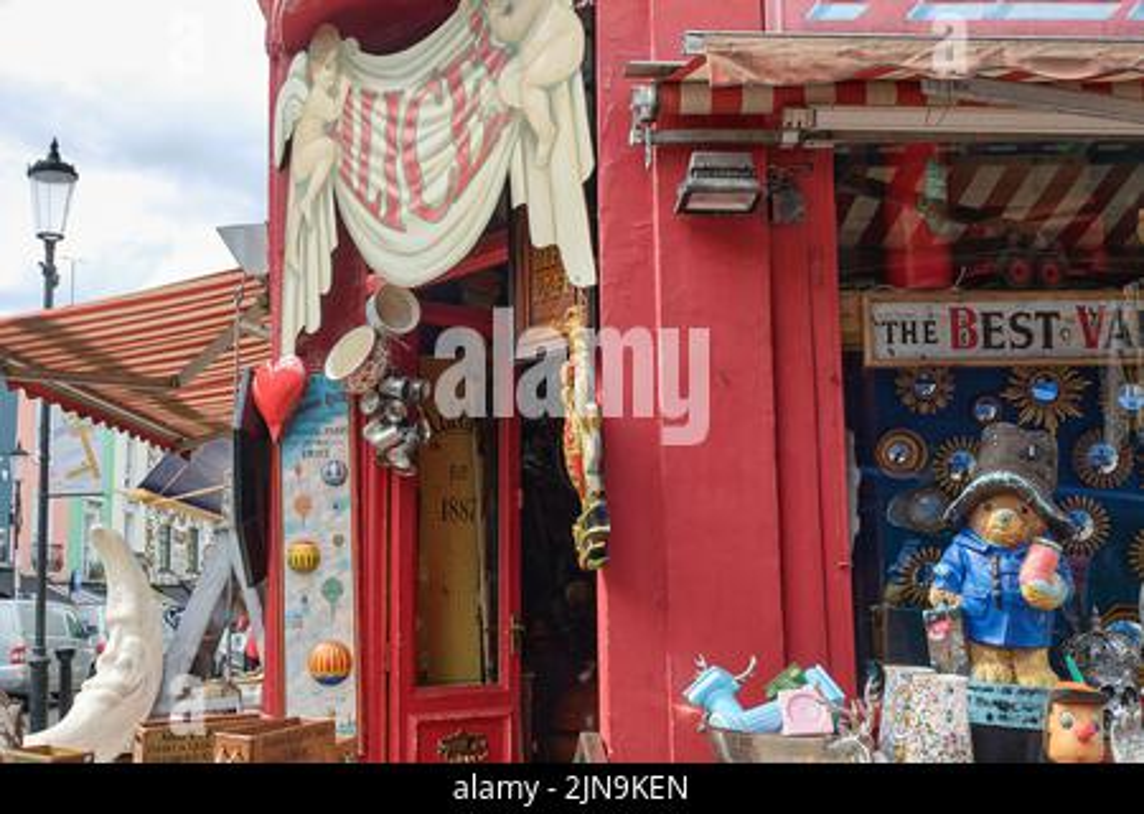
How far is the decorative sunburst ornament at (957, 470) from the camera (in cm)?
557.8
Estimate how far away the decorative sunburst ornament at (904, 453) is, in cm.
557.8
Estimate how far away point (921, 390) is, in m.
5.60
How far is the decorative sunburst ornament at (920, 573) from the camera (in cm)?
549.6
